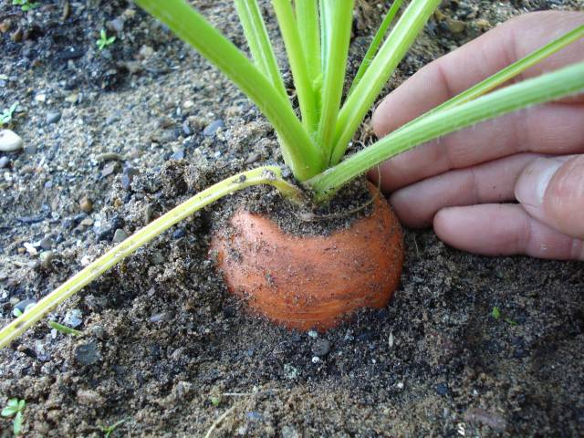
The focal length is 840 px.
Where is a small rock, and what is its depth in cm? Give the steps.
Position in the image: (485, 419)
Edge pixels: (464, 412), (506, 425)
Size in pixels = sqrt((506 - 464)**2 + (425 - 412)**2) = 44 px
Real size ~ 1.2 cm
Depth = focal length * real size / size in pixels = 840 * 1.2 / 44 = 22.9 cm
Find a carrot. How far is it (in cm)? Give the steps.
Position in the image: (310, 267)
Edge pixels: (221, 269), (401, 264)
Size in pixels = sqrt((401 - 221)**2 + (269 - 264)**2) = 180 px
Real size ~ 5.3 cm
Depth = focal length * real size / size in pixels = 840 * 5.3 / 180 = 24.7 cm
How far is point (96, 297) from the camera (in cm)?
24.8
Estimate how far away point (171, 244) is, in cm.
25.4
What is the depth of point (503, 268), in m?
0.262
